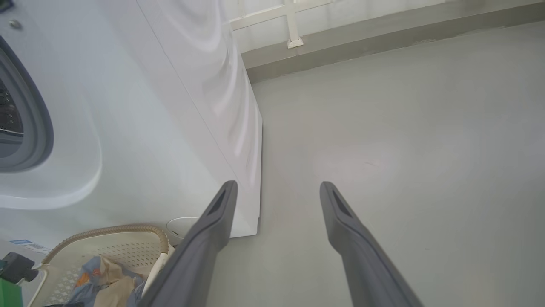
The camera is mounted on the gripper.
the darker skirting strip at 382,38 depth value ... 87 centimetres
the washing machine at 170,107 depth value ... 22 centimetres
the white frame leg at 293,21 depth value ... 95 centimetres
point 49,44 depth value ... 18 centimetres
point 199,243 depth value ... 7 centimetres
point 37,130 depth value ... 26 centimetres
